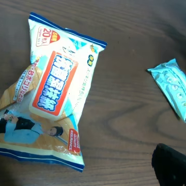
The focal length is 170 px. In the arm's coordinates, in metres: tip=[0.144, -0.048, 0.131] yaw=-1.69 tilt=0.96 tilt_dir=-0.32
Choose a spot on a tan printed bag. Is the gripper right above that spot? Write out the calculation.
Tan printed bag: pixel (24, 128)
Spot straight below the gripper: (39, 167)
Offset right in the picture ~ -0.026 m
Offset up in the picture ~ 0.041 m
Picture right, in the arm's axes = (cos(yaw), sin(yaw)) = (cos(-1.69), sin(-1.69)) = (-0.119, -0.993)
Picture up, in the arm's axes = (-sin(yaw), cos(yaw)) = (0.993, -0.119)
Move = offset right * picture right + offset up * picture up = -0.026 * (-0.119, -0.993) + 0.041 * (0.993, -0.119) = (0.044, 0.021) m
New position = tip + move = (0.144, -0.048) + (0.044, 0.021) = (0.188, -0.027) m
Length of the move = sqrt(0.044**2 + 0.021**2) = 0.049 m
Lined up (within 0.02 m)? 0.049 >= 0.02, so no
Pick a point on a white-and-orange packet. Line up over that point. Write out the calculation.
White-and-orange packet: pixel (60, 77)
Spot straight below the gripper: (39, 167)
Offset right in the picture ~ 0.012 m
Offset up in the picture ~ 0.112 m
Picture right, in the arm's axes = (cos(yaw), sin(yaw)) = (cos(-1.69), sin(-1.69)) = (-0.119, -0.993)
Picture up, in the arm's axes = (-sin(yaw), cos(yaw)) = (0.993, -0.119)
Move = offset right * picture right + offset up * picture up = 0.012 * (-0.119, -0.993) + 0.112 * (0.993, -0.119) = (0.110, -0.025) m
New position = tip + move = (0.144, -0.048) + (0.110, -0.025) = (0.254, -0.073) m
Length of the move = sqrt(0.110**2 + (-0.025)**2) = 0.113 m
Lined up already (within 0.02 m)? 0.113 >= 0.02, so no
